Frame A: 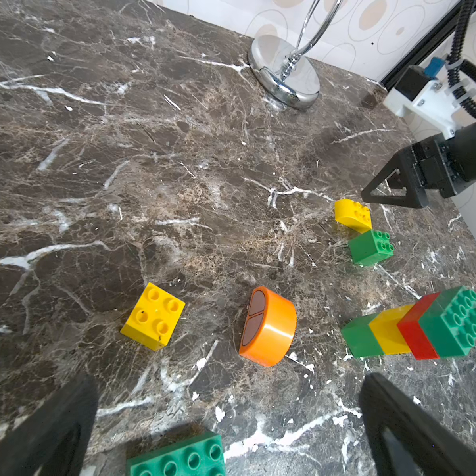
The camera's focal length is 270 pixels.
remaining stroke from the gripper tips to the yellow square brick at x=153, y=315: 8.2 cm
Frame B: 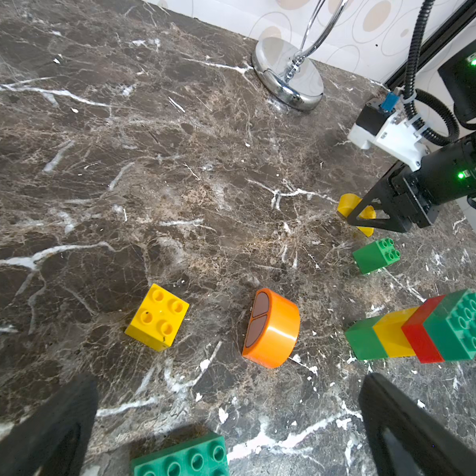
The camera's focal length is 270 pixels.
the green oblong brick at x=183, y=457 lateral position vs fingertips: Left by 2.9 cm
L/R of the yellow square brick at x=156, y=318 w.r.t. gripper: Left
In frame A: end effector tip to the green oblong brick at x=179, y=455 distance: 12.4 cm
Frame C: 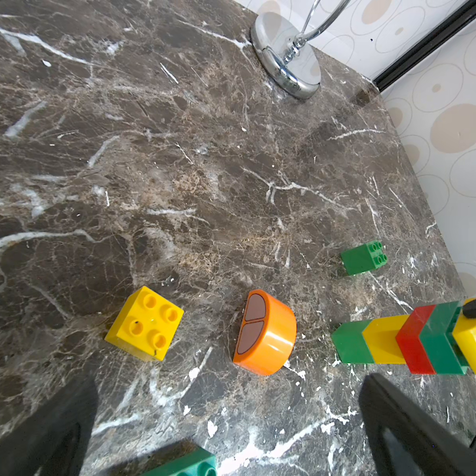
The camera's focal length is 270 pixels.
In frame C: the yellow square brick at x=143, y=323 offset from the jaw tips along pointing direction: 5.7 cm
